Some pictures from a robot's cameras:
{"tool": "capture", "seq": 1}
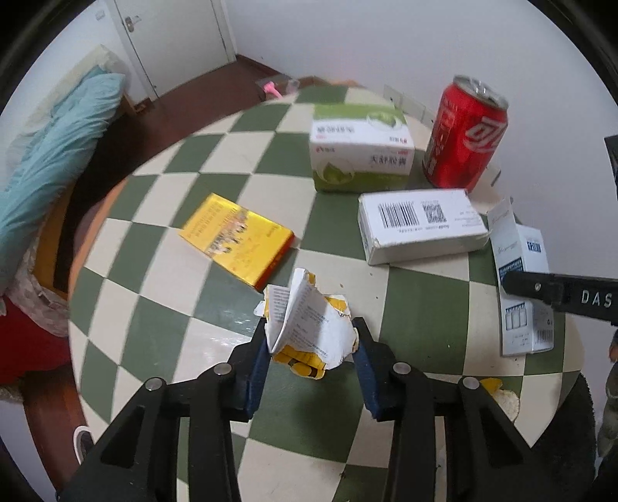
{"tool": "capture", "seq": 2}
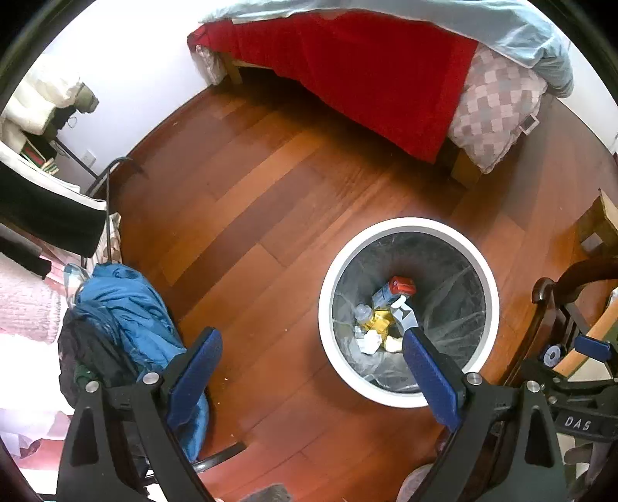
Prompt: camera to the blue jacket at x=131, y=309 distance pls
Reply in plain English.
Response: The blue jacket at x=131, y=309 sits about 426 mm away.

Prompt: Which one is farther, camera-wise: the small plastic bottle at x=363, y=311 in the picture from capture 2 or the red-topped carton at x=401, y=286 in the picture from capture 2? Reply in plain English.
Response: The small plastic bottle, I'd say.

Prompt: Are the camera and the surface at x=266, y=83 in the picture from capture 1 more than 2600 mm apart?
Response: no

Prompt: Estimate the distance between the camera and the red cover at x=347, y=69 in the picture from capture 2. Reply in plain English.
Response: It's 503 mm away.

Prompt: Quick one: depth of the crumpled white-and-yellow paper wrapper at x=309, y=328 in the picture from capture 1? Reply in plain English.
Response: I'd say 106 mm.

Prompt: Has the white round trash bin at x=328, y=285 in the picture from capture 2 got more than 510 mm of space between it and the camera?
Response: no

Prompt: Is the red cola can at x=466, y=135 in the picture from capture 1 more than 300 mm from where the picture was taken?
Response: no

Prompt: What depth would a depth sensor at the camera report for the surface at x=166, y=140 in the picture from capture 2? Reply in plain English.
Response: Somewhere near 1010 mm.

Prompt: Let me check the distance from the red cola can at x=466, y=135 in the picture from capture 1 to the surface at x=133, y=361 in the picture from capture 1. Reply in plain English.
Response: It comes to 374 mm.

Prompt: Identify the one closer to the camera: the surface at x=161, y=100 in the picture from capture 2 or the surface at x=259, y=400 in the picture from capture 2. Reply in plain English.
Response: the surface at x=259, y=400 in the picture from capture 2

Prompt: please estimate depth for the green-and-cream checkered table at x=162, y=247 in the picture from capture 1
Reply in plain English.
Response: Depth: 226 mm.

